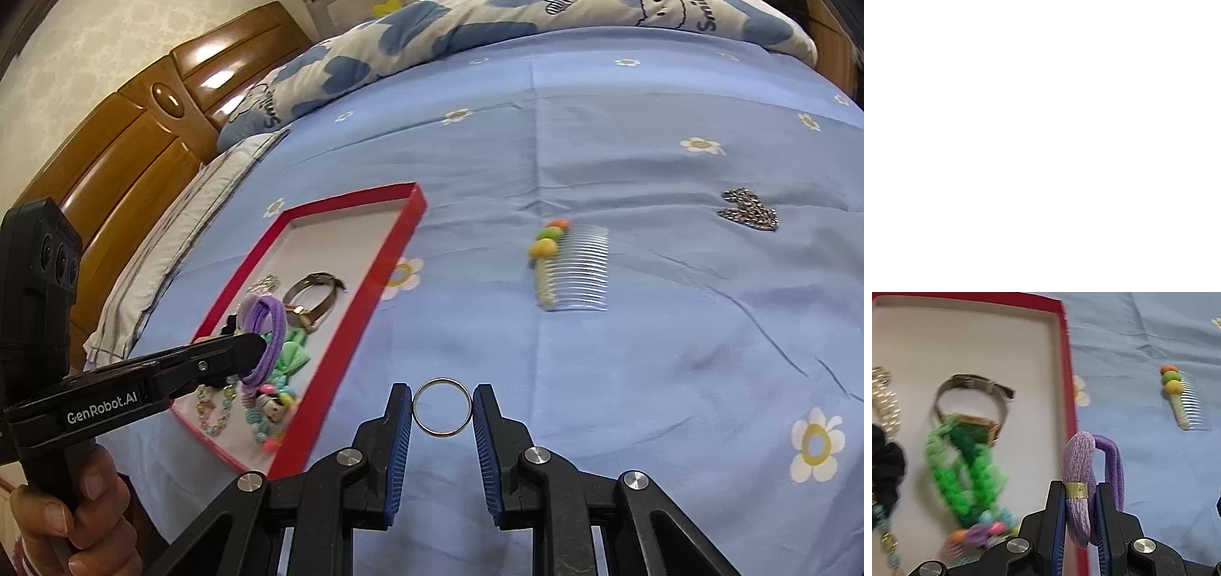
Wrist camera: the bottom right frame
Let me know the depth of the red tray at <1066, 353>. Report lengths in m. Roughly 0.243 meters.
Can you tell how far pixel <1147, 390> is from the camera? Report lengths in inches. 10.9 inches.
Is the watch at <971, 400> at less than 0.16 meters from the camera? No
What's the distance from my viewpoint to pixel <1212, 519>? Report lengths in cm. About 21.8 centimeters.
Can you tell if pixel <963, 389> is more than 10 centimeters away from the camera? Yes
